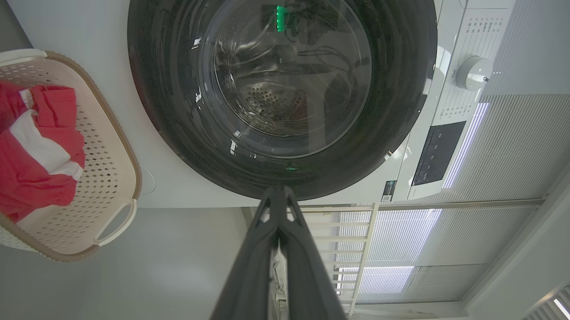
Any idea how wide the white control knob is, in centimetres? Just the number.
5.3
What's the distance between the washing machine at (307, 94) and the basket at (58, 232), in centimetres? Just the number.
47.9
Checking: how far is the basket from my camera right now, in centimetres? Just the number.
32.9
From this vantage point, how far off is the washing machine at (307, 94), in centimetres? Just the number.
39.8
